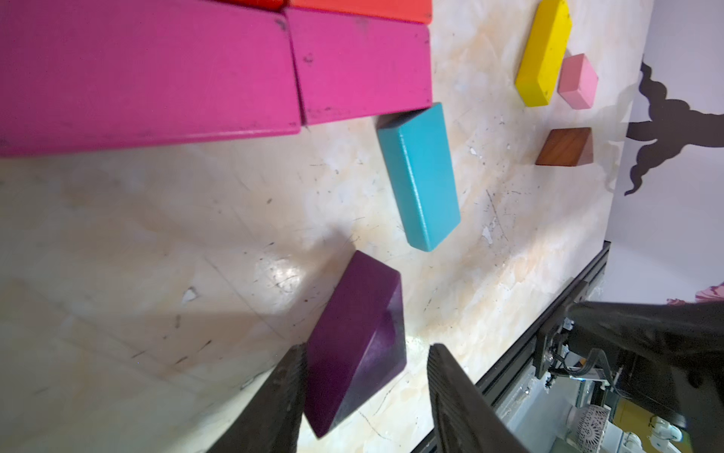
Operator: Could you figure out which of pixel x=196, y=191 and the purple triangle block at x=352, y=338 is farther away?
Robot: The purple triangle block at x=352, y=338 is the more distant one.
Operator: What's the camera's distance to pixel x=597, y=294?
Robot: It's roughly 54.8cm from the lens.
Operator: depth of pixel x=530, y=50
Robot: About 17.7cm from the camera.
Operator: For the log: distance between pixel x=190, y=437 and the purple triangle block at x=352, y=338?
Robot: That's roughly 6.2cm.
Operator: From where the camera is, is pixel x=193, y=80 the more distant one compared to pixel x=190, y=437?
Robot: No
